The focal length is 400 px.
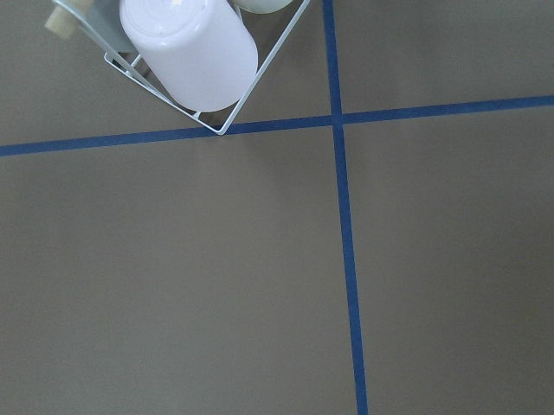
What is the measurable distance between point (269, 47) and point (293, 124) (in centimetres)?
7.7

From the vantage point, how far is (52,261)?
0.392 meters

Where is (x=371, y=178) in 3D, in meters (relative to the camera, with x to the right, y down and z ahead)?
(0.089, -0.030, 0.380)

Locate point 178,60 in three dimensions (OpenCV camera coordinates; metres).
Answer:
(-0.058, -0.088, 0.237)

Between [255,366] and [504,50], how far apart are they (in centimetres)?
37.8

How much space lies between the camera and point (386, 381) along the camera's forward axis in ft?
1.240

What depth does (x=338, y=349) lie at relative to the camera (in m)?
0.380

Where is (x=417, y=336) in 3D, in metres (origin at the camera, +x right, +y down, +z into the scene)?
(0.131, 0.119, 0.377)

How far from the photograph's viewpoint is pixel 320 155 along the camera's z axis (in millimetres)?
383

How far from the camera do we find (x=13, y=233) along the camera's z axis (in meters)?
0.394

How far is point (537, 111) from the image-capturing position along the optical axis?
1.226 ft

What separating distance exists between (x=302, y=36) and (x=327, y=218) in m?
0.175

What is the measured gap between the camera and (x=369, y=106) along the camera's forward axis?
14.99 inches

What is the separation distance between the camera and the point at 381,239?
1.245ft

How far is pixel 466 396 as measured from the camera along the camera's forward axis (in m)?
0.375

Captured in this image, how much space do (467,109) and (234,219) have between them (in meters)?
0.242

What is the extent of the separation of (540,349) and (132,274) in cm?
39.0

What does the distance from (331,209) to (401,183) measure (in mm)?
70
